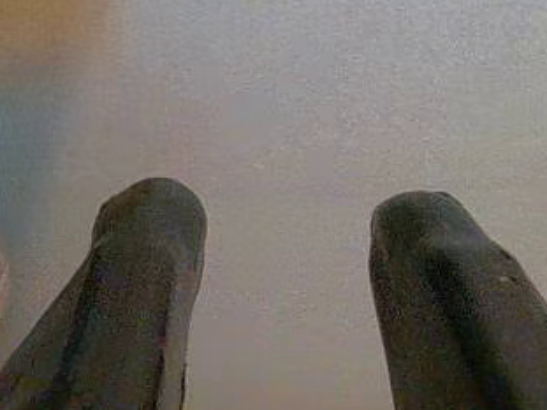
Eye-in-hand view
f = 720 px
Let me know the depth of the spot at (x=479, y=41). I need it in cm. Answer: 42.3 centimeters from the camera.
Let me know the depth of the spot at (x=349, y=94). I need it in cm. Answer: 42.8 centimeters from the camera.
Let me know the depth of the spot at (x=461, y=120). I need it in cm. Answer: 44.6 centimeters from the camera.
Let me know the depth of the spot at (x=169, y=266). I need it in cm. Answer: 7.5 centimeters from the camera.
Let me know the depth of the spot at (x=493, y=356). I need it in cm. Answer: 6.6 centimeters from the camera.
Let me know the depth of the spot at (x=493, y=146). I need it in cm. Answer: 45.8 centimeters from the camera.
